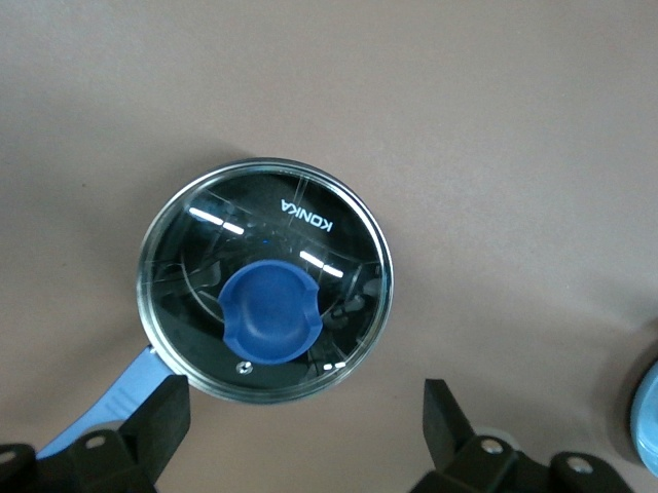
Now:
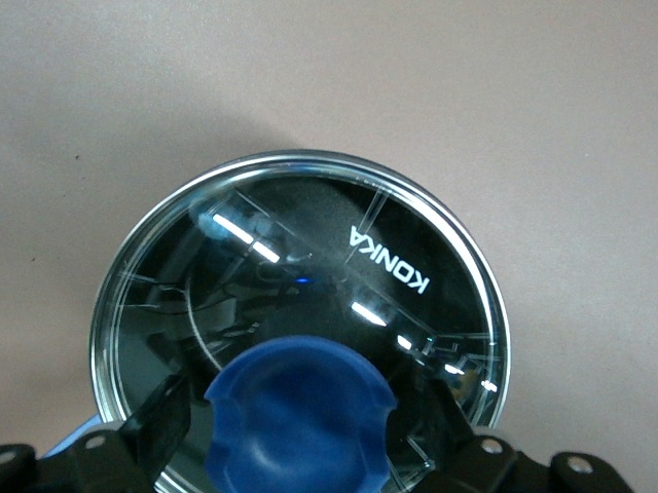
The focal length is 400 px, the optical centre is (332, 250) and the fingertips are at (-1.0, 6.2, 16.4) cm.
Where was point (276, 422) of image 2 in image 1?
[257, 314]
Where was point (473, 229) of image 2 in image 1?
[373, 188]
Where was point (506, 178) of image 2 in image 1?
[389, 149]
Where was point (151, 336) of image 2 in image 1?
[163, 299]
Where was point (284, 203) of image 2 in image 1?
[239, 192]
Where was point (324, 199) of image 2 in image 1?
[266, 185]
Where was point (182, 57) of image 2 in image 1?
[147, 101]
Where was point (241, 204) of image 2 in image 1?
[212, 199]
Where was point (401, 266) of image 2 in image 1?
[314, 217]
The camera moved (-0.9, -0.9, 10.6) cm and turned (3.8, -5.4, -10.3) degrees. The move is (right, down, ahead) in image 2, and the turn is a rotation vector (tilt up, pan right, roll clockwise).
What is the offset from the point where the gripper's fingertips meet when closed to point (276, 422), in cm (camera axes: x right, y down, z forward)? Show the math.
In image 1: (257, 314)
Lens distortion: small
With the camera's turn undone = (257, 314) rotated by (-3.8, 5.4, 10.3) degrees = (282, 329)
Disparity in y = 329 - 422 = -93 px
Pixels from centre = 329 - 250 = 79 px
Depth = (focal length × move down - pixels from centre × move ahead) / disparity = (400 × (-0.9) - 79 × 10.6) / (-93) = (-360 - 837.4) / (-93) = -1197.4 / (-93) = 12.9 cm
Right of the camera = (x - centre x) × depth / focal length = (276 - 332) × 12.9 / 400 = -1.8 cm
Down from the camera = (y - centre y) × depth / focal length = (422 - 250) × 12.9 / 400 = 5.5 cm
From the fingertips = (right, down, depth) - fingertips = (-1.8, 5.5, 12.9) - (-1.0, 6.2, 16.4) = (-0.8, -0.7, -3.5) cm
Is that point where the fingertips would close? maybe
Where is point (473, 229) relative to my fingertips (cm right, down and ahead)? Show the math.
In image 1: (373, 188)
Lens distortion: small
With the camera's turn undone = (373, 188) rotated by (-3.8, 5.4, 10.3) degrees = (419, 226)
Disparity in x = 419 - 473 = -54 px
Pixels from centre = 419 - 332 = 87 px
Depth = (focal length × move right - pixels from centre × move ahead) / disparity = (400 × (-0.9) - 87 × 10.6) / (-54) = (-360 - 922.2) / (-54) = -1282.2 / (-54) = 23.7 cm
Right of the camera = (x - centre x) × depth / focal length = (473 - 332) × 23.7 / 400 = 8.4 cm
Down from the camera = (y - centre y) × depth / focal length = (229 - 250) × 23.7 / 400 = -1.2 cm
From the fingertips = (right, down, depth) - fingertips = (8.4, -1.2, 23.7) - (-1.0, 6.2, 16.4) = (9.4, -7.4, 7.3) cm
Is that point where the fingertips would close? no
